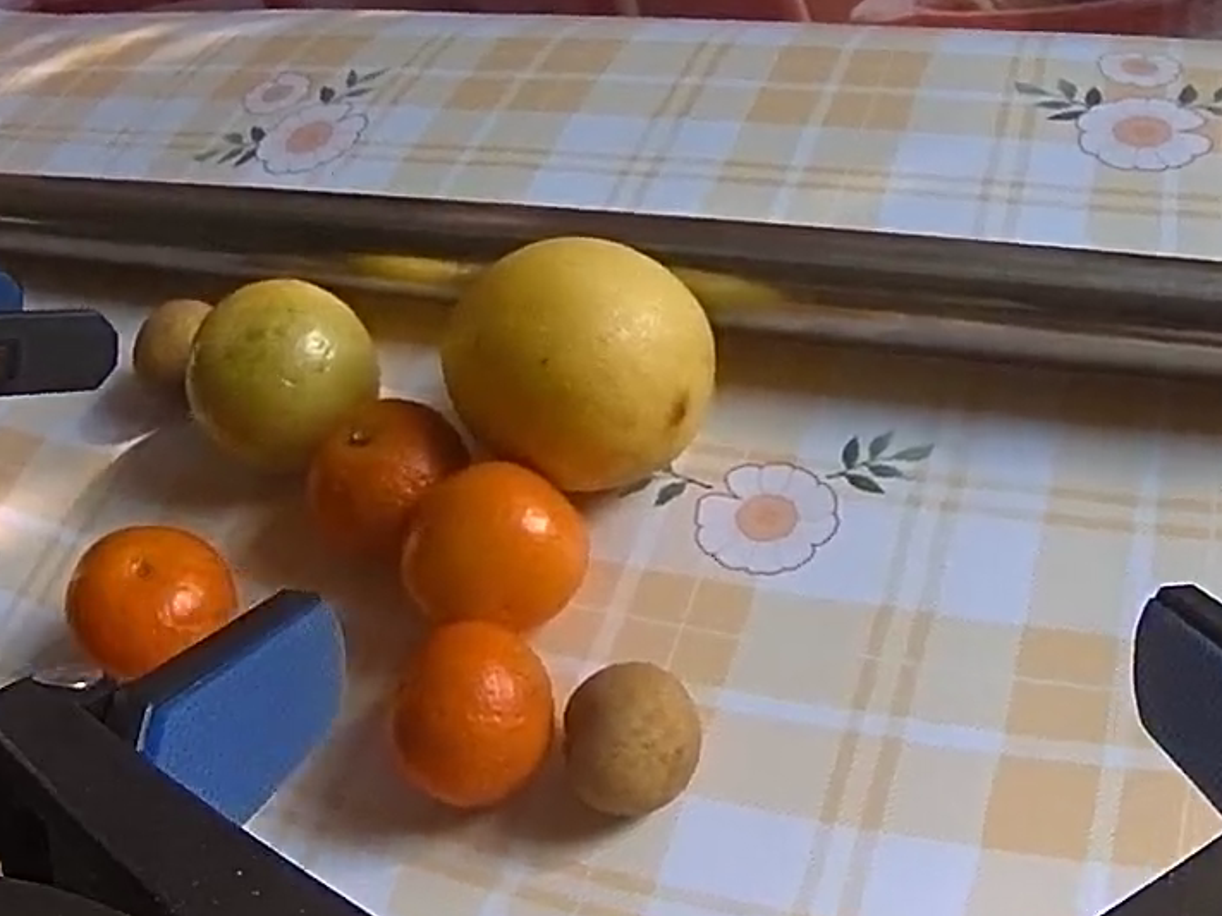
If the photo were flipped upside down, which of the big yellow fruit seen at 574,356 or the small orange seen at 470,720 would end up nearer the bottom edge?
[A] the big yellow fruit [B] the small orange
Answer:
A
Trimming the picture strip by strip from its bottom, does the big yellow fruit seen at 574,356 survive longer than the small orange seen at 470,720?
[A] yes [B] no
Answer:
A
